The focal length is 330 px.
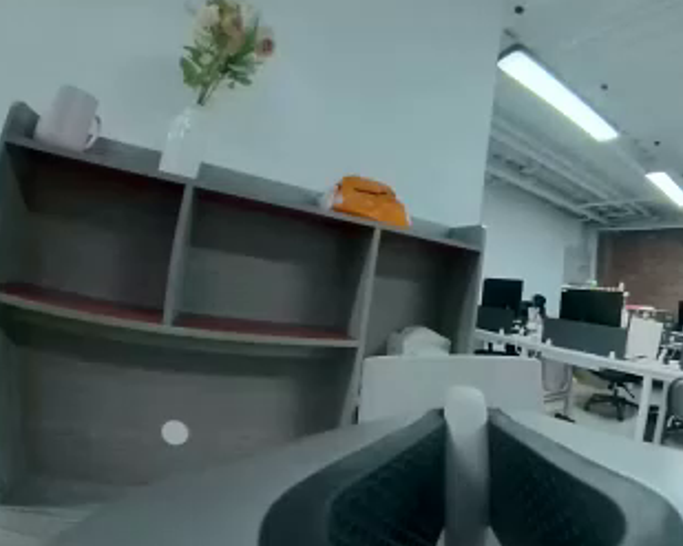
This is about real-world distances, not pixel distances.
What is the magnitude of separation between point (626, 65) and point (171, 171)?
9.358ft

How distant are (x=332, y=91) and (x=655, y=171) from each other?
3.78m

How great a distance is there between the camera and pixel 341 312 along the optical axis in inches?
27.70

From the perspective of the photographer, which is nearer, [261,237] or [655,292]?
[261,237]

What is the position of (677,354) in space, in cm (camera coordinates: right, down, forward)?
(250.9, 74.7, 169.7)

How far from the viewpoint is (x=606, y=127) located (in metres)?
1.75

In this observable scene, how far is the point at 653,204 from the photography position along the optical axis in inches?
140.46

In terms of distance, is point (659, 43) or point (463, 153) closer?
point (463, 153)

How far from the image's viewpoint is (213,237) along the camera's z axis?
644 millimetres

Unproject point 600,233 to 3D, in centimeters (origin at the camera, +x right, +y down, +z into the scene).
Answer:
(433.8, -63.4, 448.8)

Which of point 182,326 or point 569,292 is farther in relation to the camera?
point 569,292

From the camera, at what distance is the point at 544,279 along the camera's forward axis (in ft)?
14.38

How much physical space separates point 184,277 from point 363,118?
491 millimetres

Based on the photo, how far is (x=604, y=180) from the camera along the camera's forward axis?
3472 millimetres

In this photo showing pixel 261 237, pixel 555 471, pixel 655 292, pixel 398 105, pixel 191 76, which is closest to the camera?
pixel 555 471

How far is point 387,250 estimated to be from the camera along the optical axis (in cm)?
75.5

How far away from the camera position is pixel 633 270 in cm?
418.2

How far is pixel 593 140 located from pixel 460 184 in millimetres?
3144

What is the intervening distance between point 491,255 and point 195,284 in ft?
13.62

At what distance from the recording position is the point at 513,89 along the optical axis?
2.35 metres

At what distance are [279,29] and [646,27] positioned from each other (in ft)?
7.54

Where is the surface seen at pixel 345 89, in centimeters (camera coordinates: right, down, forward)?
(-1.1, -40.9, 70.8)

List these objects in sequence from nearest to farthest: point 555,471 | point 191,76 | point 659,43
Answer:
1. point 555,471
2. point 191,76
3. point 659,43
